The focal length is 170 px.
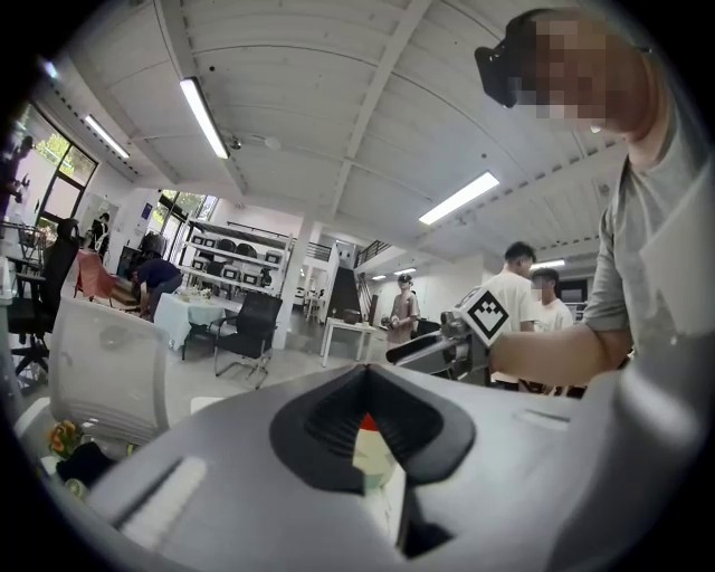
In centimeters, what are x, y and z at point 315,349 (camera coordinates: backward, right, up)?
(-317.8, -92.4, -130.7)

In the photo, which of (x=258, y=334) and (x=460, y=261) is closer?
(x=258, y=334)

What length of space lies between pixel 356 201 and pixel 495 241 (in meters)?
2.95

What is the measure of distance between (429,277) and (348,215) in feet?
9.79

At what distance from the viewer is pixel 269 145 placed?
4.801 feet

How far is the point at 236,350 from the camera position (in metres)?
1.33

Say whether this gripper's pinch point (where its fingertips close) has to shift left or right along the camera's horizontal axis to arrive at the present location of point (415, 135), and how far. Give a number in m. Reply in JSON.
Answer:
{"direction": "right", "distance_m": 0.553}

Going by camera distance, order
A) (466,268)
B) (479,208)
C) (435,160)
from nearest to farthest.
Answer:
(435,160) < (479,208) < (466,268)

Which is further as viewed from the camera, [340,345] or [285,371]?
[340,345]

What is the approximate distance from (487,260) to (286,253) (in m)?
4.17

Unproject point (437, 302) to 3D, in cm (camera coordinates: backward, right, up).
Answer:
(-433.0, 204.8, -49.7)

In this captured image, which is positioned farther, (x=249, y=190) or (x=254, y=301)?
(x=249, y=190)

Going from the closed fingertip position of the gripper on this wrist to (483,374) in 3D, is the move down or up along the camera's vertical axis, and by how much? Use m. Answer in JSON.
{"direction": "down", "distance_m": 0.086}

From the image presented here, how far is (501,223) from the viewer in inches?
92.10

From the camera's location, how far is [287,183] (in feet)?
8.57

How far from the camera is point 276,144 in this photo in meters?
1.46

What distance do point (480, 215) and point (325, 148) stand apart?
2554 mm

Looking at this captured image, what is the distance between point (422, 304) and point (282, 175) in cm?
467.4

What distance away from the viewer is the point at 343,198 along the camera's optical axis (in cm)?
283.9

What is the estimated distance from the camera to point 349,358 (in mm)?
3372

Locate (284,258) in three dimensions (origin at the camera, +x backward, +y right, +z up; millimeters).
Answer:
(-2504, -1222, 400)

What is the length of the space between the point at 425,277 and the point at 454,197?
11.638ft

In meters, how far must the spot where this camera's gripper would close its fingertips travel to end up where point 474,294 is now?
0.20

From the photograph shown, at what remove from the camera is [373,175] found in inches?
85.38

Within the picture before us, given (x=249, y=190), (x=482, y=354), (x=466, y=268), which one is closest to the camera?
(x=482, y=354)

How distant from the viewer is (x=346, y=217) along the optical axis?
341.5 centimetres

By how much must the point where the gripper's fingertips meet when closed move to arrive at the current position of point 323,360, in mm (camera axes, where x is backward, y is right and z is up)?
(-2495, -642, -1212)
